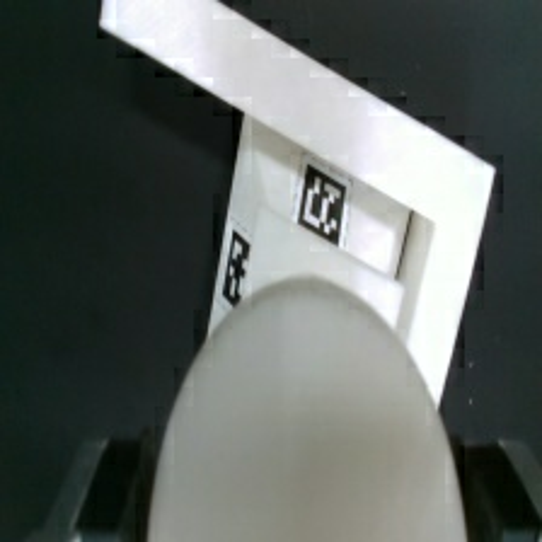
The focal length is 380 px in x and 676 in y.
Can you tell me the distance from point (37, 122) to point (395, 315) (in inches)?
7.13

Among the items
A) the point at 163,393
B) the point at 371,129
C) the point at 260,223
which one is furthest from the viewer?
the point at 163,393

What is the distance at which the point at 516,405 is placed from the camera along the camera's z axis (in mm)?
207

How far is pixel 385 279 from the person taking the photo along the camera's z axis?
140 millimetres

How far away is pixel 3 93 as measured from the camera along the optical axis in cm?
19.3

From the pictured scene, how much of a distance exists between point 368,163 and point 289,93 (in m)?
0.038

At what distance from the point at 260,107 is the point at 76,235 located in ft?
0.362

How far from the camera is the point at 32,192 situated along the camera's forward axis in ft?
0.654

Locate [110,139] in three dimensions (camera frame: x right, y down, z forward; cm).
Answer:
(-8.4, -3.6, 19.5)

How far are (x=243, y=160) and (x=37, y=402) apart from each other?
142 millimetres

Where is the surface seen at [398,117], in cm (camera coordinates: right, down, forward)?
(5.1, -3.5, 15.9)

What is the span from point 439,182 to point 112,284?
16.4 cm

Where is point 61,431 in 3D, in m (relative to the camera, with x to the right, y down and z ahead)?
(-0.120, 0.052, 0.216)

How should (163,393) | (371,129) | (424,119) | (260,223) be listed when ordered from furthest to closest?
(163,393) > (424,119) > (371,129) > (260,223)

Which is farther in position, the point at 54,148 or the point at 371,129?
the point at 54,148

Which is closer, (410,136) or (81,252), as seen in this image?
(410,136)

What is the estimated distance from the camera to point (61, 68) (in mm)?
191

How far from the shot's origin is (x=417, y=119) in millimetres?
189

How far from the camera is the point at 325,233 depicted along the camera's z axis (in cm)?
17.6

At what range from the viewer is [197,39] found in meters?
0.157

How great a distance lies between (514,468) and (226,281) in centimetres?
13.3

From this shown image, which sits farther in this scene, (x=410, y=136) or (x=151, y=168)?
(x=151, y=168)

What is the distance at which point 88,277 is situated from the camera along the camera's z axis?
8.05 inches
